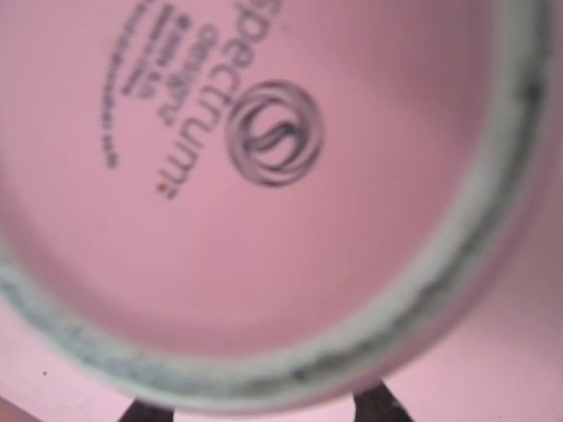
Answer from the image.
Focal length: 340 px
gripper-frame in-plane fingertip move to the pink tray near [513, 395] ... Right by 10.7 centimetres, then down by 4.8 centimetres
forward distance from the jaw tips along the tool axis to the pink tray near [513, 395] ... 3.1 centimetres
